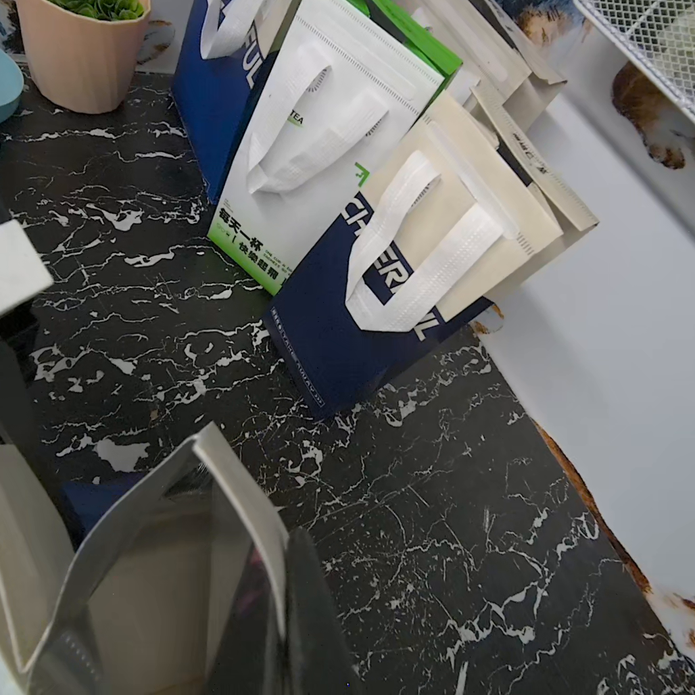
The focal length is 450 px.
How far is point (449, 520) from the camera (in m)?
0.46
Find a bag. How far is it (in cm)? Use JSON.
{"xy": [349, 84], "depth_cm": 35.2}
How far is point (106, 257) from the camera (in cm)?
45.7
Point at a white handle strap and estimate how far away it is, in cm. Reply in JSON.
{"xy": [344, 132], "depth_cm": 35.3}
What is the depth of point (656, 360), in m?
0.49
